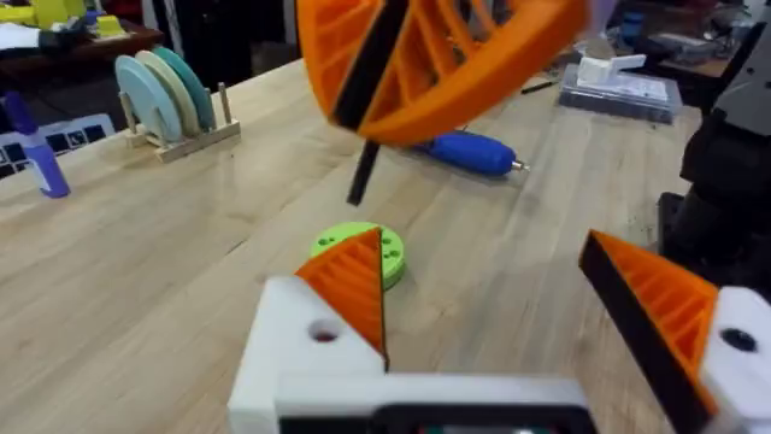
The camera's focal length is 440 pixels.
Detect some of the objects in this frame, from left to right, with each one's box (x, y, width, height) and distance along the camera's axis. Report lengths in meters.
purple bottle: [5, 92, 65, 106], 0.479 m
light blue plate: [116, 55, 66, 86], 0.529 m
cream plate: [135, 51, 65, 85], 0.532 m
light blue plate: [152, 46, 64, 84], 0.569 m
lime green plastic disc: [311, 222, 95, 67], 0.415 m
blue screwdriver: [417, 131, 112, 45], 0.552 m
clear plastic box: [559, 64, 124, 60], 0.747 m

